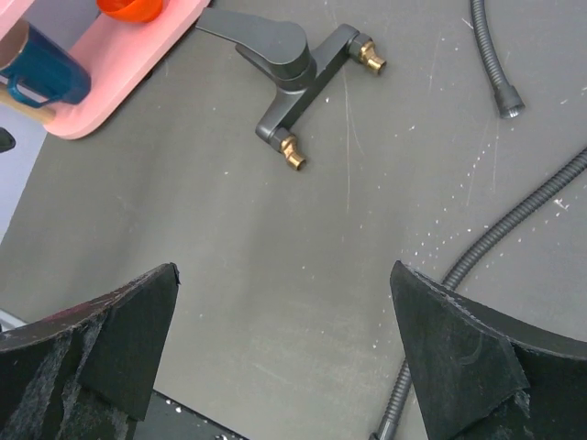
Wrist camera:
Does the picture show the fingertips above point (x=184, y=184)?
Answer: No
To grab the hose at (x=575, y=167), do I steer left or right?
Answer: Right
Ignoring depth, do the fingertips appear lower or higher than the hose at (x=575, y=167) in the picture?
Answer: Lower
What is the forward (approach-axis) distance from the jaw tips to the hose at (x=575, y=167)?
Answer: 16.6 cm
